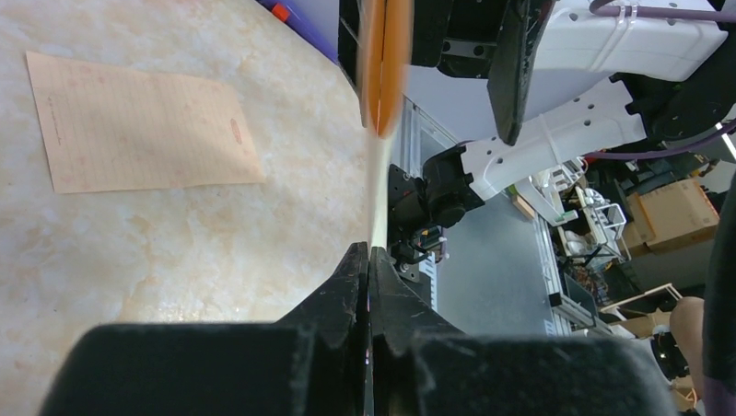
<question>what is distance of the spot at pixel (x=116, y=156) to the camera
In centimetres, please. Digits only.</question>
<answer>37.0</answer>
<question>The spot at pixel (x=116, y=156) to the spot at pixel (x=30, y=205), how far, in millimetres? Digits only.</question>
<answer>82</answer>
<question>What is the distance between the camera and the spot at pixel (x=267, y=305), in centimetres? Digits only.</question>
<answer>41.5</answer>
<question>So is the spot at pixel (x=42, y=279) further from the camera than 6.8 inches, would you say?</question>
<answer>Yes</answer>
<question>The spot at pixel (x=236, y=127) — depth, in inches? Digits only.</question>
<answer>19.1</answer>
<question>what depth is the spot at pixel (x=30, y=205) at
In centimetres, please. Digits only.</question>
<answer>30.8</answer>
